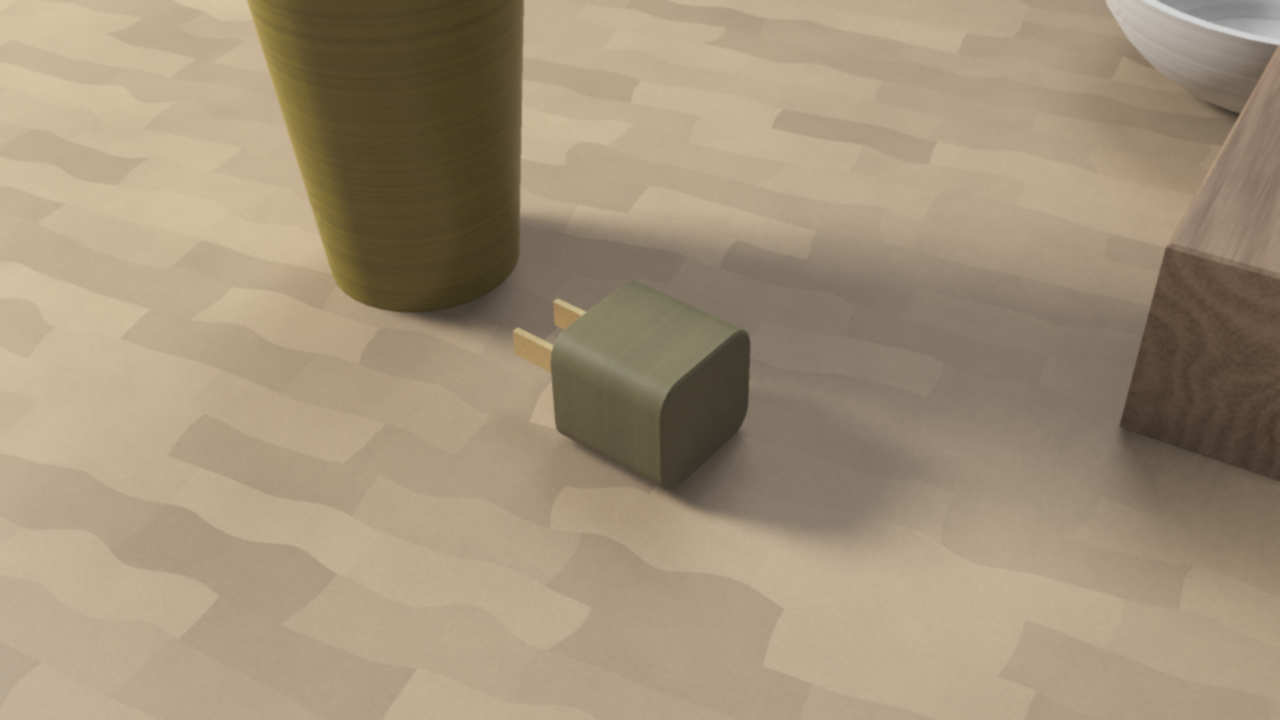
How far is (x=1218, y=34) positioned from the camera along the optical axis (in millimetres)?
352

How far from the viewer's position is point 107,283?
0.339m

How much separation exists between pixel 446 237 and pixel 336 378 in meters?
0.039

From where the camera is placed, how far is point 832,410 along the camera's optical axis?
0.298 meters

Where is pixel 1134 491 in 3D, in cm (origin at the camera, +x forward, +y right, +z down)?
(27.7, 9.7, 2.6)

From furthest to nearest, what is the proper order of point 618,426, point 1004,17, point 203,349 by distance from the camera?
point 1004,17, point 203,349, point 618,426

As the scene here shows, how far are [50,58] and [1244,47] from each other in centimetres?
34.0

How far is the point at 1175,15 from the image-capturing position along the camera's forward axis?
0.358 meters

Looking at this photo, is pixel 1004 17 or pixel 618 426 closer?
pixel 618 426

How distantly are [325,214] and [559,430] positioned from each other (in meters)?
0.077

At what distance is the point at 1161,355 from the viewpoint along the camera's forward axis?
0.276 m

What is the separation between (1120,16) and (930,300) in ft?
0.382

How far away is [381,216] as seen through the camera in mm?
308

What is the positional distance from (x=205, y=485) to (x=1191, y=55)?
265 millimetres

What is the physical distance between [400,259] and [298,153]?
0.105 feet

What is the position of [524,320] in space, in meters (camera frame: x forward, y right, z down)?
(0.324, -0.027, -0.009)

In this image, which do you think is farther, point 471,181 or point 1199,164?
point 1199,164

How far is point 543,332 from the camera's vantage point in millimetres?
321

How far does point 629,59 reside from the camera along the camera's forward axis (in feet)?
1.388

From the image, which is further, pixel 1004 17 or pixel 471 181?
pixel 1004 17

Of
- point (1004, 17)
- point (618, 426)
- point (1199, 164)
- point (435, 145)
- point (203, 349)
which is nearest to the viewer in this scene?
point (618, 426)

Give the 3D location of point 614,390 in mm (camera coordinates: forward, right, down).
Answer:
(269, -5, 6)

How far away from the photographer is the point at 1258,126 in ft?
0.966
